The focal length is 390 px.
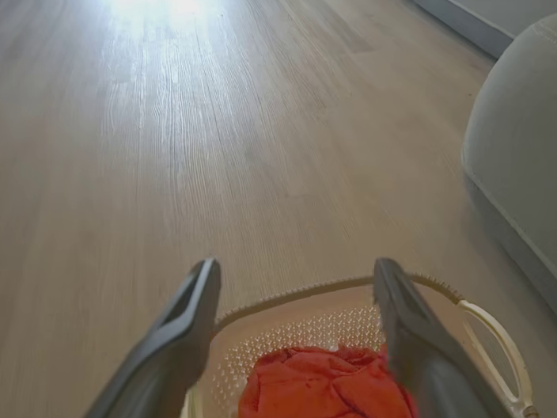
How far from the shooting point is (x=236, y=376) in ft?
1.418

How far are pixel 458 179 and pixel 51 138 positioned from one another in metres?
0.935

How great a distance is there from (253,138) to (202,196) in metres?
0.214

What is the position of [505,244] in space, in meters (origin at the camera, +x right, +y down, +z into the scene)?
(0.338, 0.052, 0.553)

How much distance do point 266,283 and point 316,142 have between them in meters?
0.396

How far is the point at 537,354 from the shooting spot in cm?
49.6

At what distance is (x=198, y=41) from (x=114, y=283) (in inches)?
38.73

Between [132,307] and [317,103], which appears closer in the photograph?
[132,307]

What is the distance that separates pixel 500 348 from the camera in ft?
1.120

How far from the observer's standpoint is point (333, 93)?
1052 mm

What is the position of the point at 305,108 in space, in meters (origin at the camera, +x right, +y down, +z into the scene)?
(0.070, -0.258, 1.004)

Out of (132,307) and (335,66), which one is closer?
(132,307)

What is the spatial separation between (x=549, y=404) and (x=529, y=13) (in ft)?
2.981

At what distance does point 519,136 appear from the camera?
48.3 cm

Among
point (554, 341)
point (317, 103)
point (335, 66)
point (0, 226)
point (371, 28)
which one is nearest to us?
point (554, 341)

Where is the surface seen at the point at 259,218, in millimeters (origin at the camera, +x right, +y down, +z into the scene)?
(-34, 17, 724)

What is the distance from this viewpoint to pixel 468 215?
2.286 ft

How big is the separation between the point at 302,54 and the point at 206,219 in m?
0.743

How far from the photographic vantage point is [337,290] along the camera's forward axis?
42.3 cm

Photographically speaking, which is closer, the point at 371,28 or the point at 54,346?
the point at 54,346

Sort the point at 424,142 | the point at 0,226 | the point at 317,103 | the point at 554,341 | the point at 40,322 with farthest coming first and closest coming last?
the point at 317,103 → the point at 424,142 → the point at 0,226 → the point at 40,322 → the point at 554,341

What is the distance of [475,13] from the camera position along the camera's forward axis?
43.55 inches

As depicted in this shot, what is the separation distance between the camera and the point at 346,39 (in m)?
1.313
